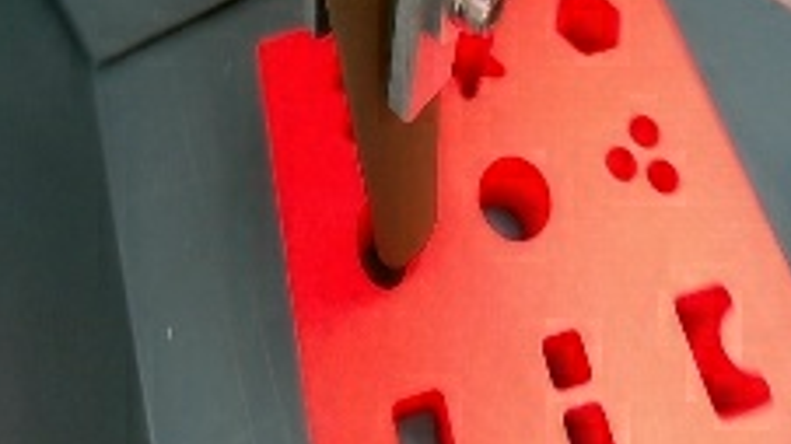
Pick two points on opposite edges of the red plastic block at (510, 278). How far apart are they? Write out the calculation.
Actual span ≈ 22.6 cm
Opposite edges: (300, 340), (756, 206)
Span in the image = sqrt((756 - 300)^2 + (340 - 206)^2) = 475 px
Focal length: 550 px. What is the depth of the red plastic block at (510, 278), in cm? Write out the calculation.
Depth = focal length * actual span / span in the image = 550 * 22.6 / 475 = 26.2 cm
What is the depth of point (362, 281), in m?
0.269
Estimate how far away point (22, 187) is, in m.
0.283
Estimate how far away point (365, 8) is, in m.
0.122
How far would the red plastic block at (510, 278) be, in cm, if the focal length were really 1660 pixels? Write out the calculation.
Depth = focal length * actual span / span in the image = 1660 * 22.6 / 475 = 79.0 cm
